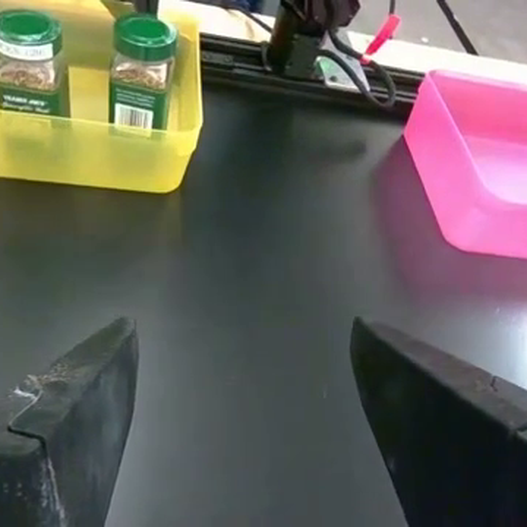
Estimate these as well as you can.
To bring the green lid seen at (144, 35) into the middle of the view after focusing on the green-lidded spice jar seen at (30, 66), should I tell the operator to pan left or right? Return JSON. -> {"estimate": "right"}
Turn this photo upside down. Is the green lid then to the right or left of the gripper? Return JSON. -> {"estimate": "right"}
With the gripper at the image centre, which of its sides is more likely to bump the green-lidded spice jar, left or right? Return JSON. -> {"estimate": "left"}
